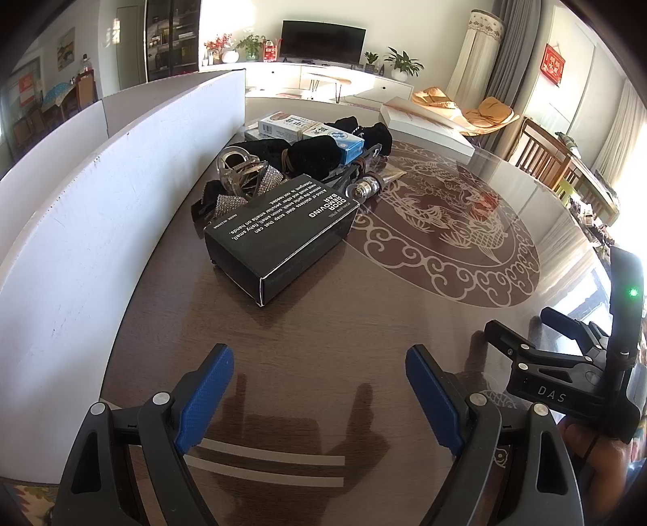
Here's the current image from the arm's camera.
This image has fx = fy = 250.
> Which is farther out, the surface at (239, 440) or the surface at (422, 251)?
the surface at (422, 251)
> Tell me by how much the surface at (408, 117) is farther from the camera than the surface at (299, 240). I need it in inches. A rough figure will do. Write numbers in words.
eleven inches
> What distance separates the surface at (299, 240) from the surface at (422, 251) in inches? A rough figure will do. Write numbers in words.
five inches
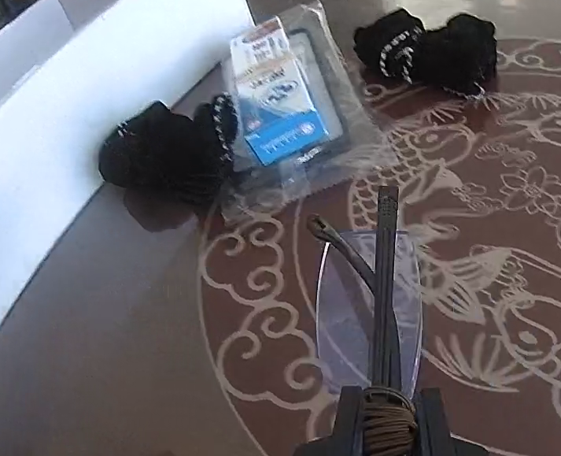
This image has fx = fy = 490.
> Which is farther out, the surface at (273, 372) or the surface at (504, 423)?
the surface at (273, 372)
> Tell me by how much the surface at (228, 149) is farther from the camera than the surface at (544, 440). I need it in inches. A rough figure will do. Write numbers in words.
five inches
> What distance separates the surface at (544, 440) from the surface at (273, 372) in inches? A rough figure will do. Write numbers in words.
five inches
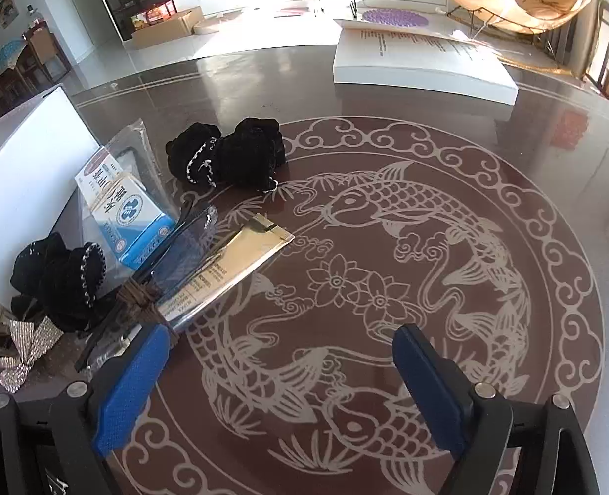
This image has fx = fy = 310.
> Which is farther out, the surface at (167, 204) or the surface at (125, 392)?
the surface at (167, 204)
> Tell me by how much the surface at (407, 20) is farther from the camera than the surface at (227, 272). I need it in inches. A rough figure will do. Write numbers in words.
fifty-eight inches
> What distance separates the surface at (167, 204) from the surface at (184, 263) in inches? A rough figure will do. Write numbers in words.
two inches
